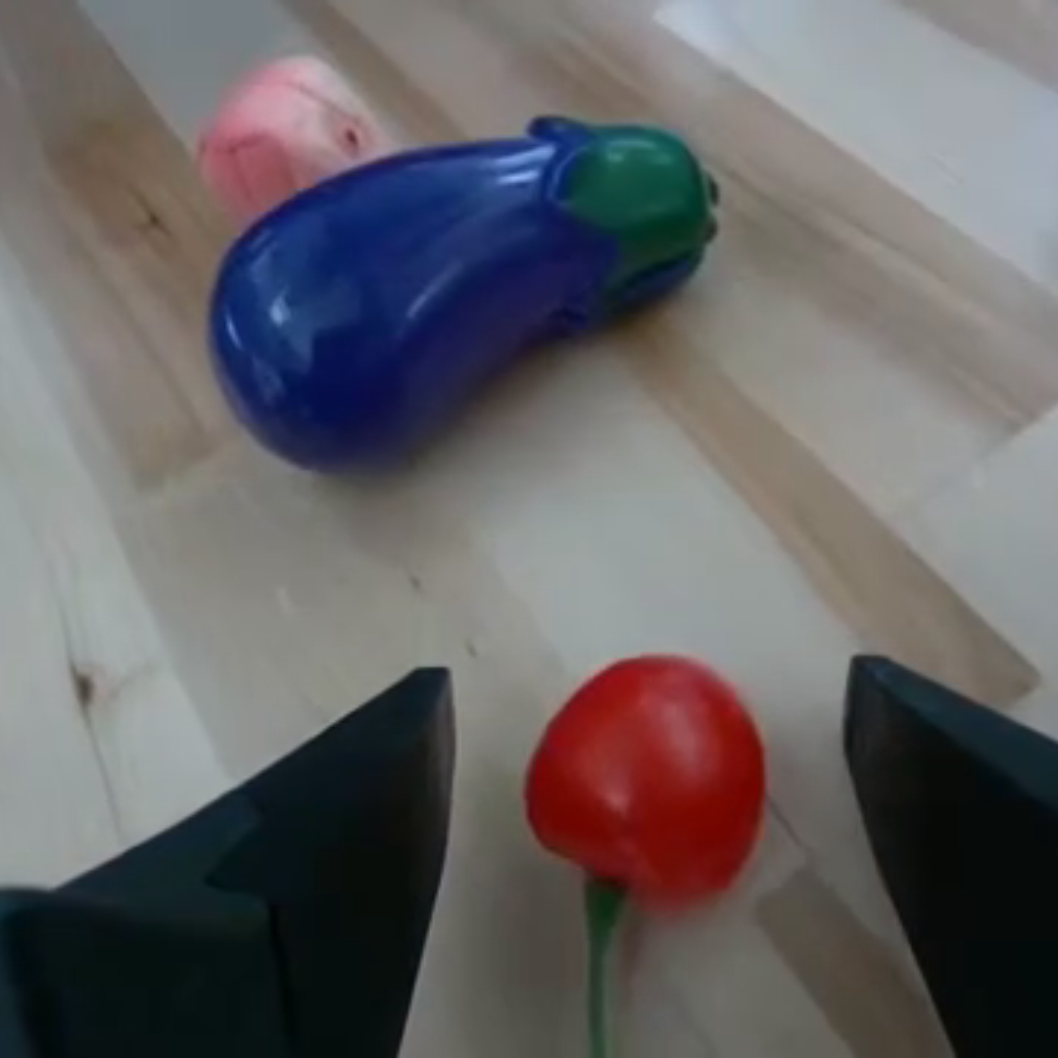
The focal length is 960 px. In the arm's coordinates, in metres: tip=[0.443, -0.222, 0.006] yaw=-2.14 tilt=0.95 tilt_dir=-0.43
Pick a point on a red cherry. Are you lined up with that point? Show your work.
Red cherry: pixel (648, 771)
Where the gripper would land, going straight down: (644, 703)
Offset right in the picture ≈ 0.001 m
Offset up in the picture ≈ -0.011 m
Picture right, in the arm's axes = (cos(yaw), sin(yaw)) = (cos(-2.14), sin(-2.14)) = (-0.539, -0.842)
Picture up, in the arm's axes = (-sin(yaw), cos(yaw)) = (0.842, -0.539)
Move = offset right · picture right + offset up · picture up = 0.001 · (-0.539, -0.842) + (-0.011) · (0.842, -0.539) = (-0.010, 0.005) m
Goal = tip + move = (0.443, -0.222) + (-0.010, 0.005) = (0.433, -0.217) m
Distance to move = √((-0.010)² + 0.005²) = 0.011 m
Lined up (within 0.02 m)? 0.011 < 0.02, so yes
